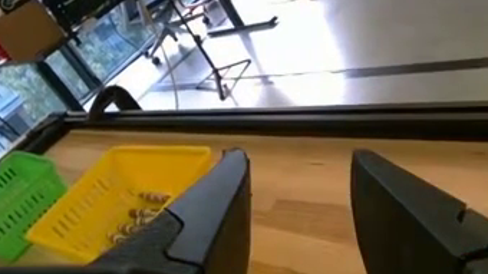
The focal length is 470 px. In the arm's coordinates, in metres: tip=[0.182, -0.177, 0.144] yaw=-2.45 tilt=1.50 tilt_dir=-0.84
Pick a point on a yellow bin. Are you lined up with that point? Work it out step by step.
Yellow bin: at (134, 169)
Going straight down, the gripper lands: below the image
Gap right in the image ~ -0.214 m
Gap up in the image ~ 0.282 m
Image right, in the arm's axes = (cos(yaw), sin(yaw)) = (cos(-2.45), sin(-2.45)) = (-0.770, -0.638)
Image up, in the arm's axes = (-sin(yaw), cos(yaw)) = (0.638, -0.770)
Move = gap right * image right + gap up * image up = -0.214 * (-0.770, -0.638) + 0.282 * (0.638, -0.770) = (0.345, -0.081) m
Target = tip + move = (0.182, -0.177) + (0.345, -0.081) = (0.527, -0.258) m
Length of the move = sqrt(0.345**2 + (-0.081)**2) = 0.354 m
Lined up (within 0.02 m)? 0.354 >= 0.02, so no
